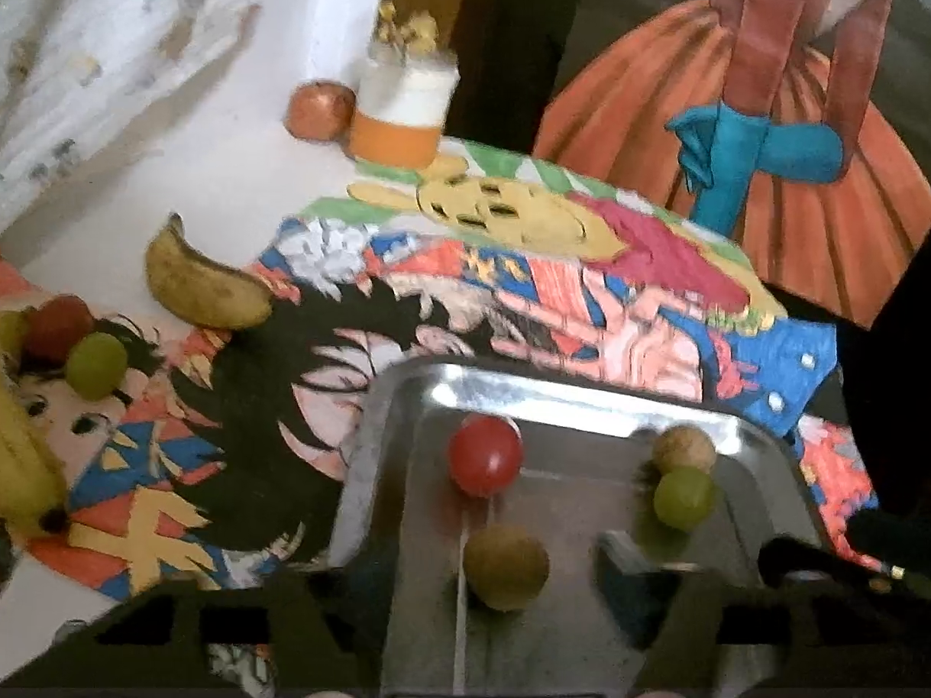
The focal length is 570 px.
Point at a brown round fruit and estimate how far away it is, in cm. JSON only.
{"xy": [505, 566], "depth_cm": 16.8}
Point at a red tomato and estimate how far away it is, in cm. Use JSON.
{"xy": [483, 462], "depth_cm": 19.8}
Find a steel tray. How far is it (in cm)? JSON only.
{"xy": [566, 389], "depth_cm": 25.6}
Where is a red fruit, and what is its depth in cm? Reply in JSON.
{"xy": [59, 327], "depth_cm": 18.5}
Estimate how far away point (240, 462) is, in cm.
19.2
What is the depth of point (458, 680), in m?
0.154
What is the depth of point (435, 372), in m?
0.242
